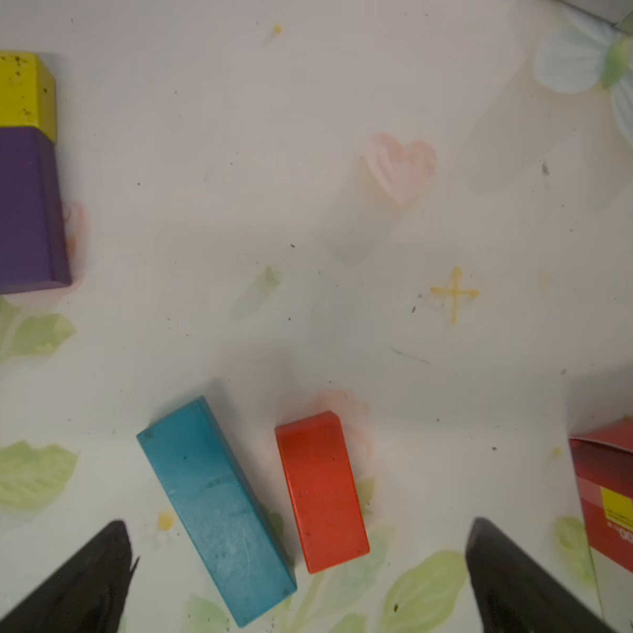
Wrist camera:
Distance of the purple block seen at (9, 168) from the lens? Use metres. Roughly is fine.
I'd say 0.14m.
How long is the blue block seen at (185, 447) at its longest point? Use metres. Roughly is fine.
I'd say 0.09m.
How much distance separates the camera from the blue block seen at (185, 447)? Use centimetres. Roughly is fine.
Roughly 15cm.
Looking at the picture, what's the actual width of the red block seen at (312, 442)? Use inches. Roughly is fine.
Roughly 1in.
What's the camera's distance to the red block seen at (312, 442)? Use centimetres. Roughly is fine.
Roughly 16cm.
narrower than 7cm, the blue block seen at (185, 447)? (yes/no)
Yes
